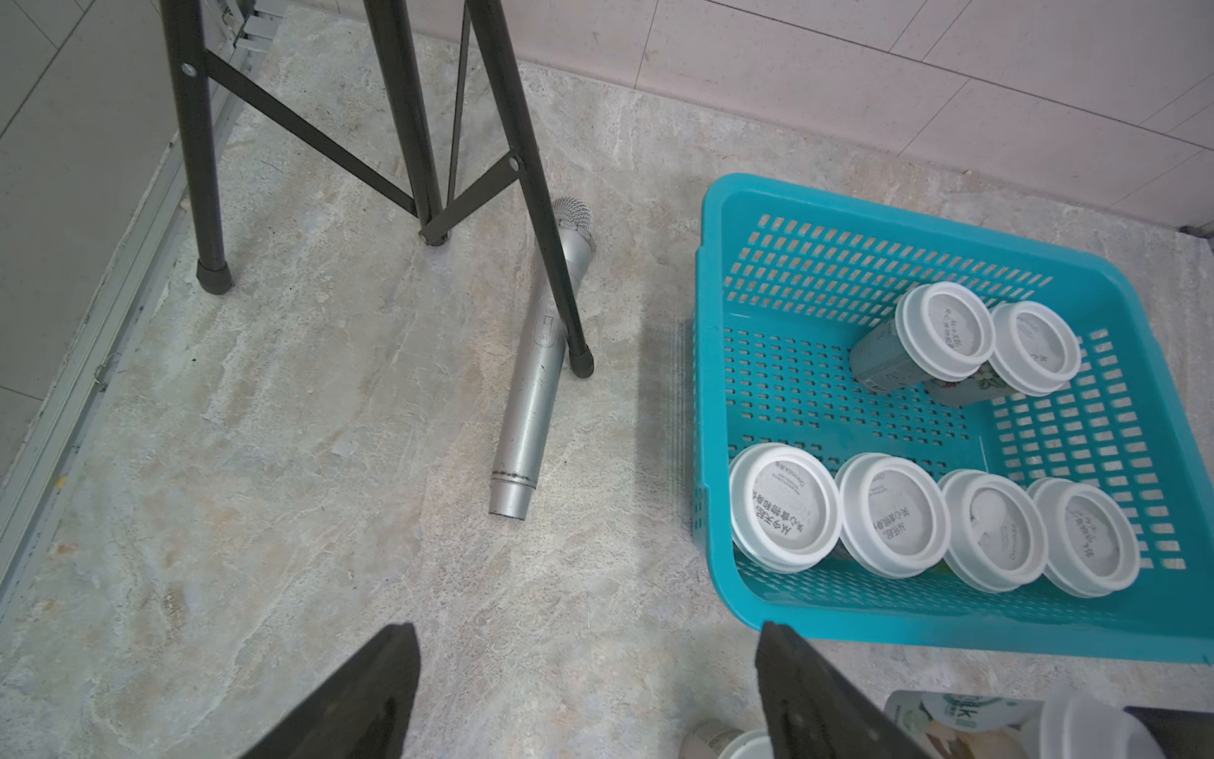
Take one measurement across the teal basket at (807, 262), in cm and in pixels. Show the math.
Physical size: about 26.9 cm
Edges: (943, 646), (970, 226)
Size in pixels = sqrt((970 - 943)^2 + (646 - 226)^2) = 421 px
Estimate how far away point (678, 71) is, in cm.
44.7
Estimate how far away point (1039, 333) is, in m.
0.328
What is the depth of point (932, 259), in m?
0.318
